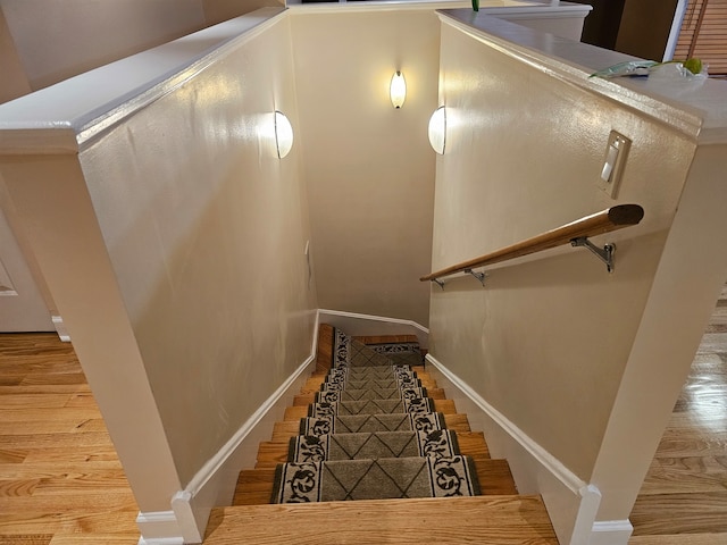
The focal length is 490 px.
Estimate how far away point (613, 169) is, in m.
1.102
